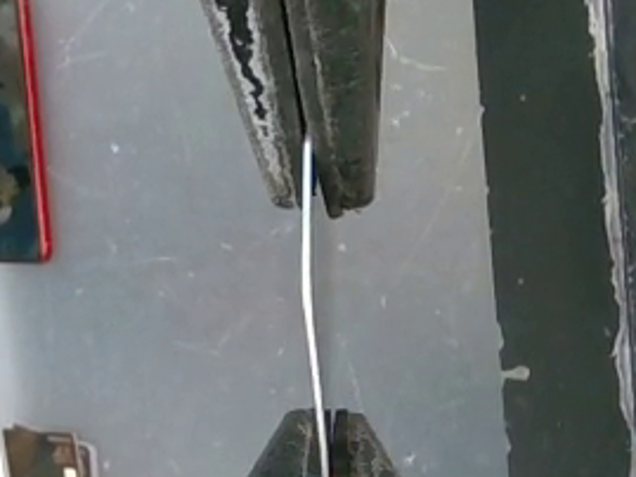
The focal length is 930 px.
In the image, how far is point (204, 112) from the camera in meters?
0.438

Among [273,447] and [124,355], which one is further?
[124,355]

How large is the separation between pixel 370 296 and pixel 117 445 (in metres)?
0.210

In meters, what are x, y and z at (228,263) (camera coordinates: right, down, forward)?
(-0.042, 0.012, 0.435)

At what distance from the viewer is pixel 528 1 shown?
12.55 inches

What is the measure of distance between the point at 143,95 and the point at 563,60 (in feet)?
0.754

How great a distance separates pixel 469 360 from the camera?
0.347 metres

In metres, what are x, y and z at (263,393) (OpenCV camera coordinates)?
(-0.025, 0.072, 0.427)

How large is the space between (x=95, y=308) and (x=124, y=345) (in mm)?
31

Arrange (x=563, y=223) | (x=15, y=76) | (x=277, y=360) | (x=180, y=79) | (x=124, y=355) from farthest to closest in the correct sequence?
(x=15, y=76), (x=124, y=355), (x=180, y=79), (x=277, y=360), (x=563, y=223)

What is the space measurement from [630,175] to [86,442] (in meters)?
0.359

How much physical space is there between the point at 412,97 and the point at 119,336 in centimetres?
23.0

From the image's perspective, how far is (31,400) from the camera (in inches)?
22.59

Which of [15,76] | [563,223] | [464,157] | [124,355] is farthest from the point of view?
[15,76]

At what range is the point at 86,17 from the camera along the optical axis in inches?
19.50

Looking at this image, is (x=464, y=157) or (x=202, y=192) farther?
(x=202, y=192)

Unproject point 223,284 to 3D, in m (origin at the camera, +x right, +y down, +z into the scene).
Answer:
(-0.044, 0.022, 0.439)

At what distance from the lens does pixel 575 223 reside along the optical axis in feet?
1.025

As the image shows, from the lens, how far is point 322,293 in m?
0.396

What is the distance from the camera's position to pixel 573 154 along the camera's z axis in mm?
311

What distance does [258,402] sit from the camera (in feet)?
1.405
